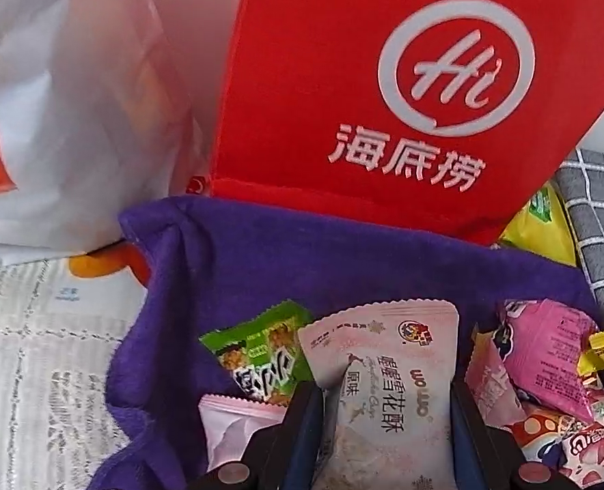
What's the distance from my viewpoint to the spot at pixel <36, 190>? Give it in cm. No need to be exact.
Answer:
The depth is 18 centimeters.
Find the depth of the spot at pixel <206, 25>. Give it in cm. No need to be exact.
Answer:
The depth is 27 centimeters.
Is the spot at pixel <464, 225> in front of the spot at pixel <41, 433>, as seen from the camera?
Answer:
No.
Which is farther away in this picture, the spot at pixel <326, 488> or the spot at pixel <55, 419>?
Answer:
The farther one is the spot at pixel <55, 419>.
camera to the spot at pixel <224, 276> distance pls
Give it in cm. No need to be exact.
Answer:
About 26 centimeters.
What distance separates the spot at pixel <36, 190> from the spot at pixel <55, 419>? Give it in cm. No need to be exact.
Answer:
11 centimeters
